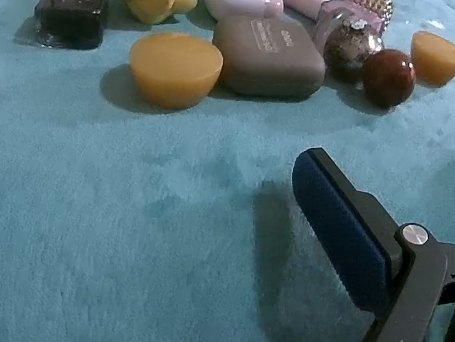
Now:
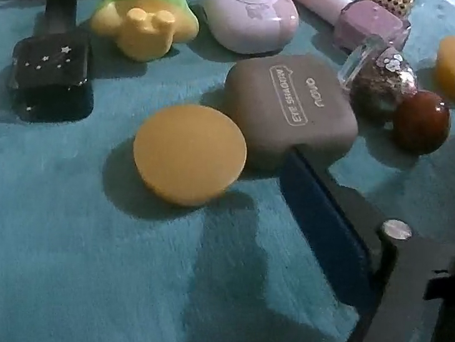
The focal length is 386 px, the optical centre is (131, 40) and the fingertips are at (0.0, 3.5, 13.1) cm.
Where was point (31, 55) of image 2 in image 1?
out of view
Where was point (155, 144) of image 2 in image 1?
[148, 50]
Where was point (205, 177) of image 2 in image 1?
[184, 71]
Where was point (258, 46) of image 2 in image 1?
[245, 16]
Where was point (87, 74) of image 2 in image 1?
[102, 11]
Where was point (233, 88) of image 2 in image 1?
[218, 32]
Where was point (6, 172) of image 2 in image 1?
[20, 71]
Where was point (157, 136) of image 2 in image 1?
[149, 45]
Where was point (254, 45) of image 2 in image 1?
[241, 15]
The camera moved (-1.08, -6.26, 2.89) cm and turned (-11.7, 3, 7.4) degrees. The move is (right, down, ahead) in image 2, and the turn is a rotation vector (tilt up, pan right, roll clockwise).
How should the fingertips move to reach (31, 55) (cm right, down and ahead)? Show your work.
In image 1: out of view, so can't triangulate
Depth by eye ≈ 15.7 cm
Right of the camera ≈ -4.2 cm
Down from the camera ≈ 0.7 cm
From the fingertips = (right, down, depth) - fingertips = (-4.2, 0.7, 15.7) - (0.0, 3.5, 13.1) = (-4.2, -2.8, 2.6) cm
Would the fingertips close on that exact spot? no
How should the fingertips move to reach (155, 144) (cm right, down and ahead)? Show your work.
In image 1: (148, 50)
Lens distortion: small
Without the rotation = (148, 50) rotated by (11.7, -3, -7.4) degrees = (124, -30)
Shift in y = -30 - 144 = -174 px
Pixels from centre = -30 - 40 = -70 px
Depth = (focal length * move down - pixels from centre * move ahead) / shift = (386 * (-6.26) - (-70) * 2.89) / (-174) = (-2416.36 - (-202.3)) / (-174) = -2214.06 / (-174) = 12.7 cm
Right of the camera ≈ 0.8 cm
Down from the camera ≈ 3.6 cm
From the fingertips = (right, down, depth) - fingertips = (0.8, 3.6, 12.7) - (0.0, 3.5, 13.1) = (0.8, 0.1, -0.4) cm
Would the fingertips close on that exact spot? yes
